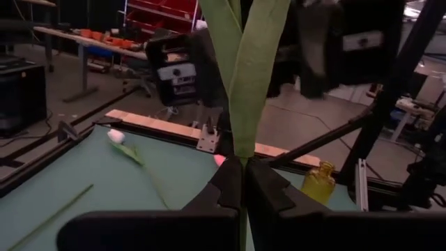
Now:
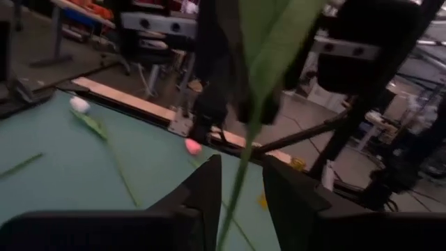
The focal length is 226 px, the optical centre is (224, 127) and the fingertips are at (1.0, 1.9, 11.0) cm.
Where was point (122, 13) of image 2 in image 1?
[160, 68]
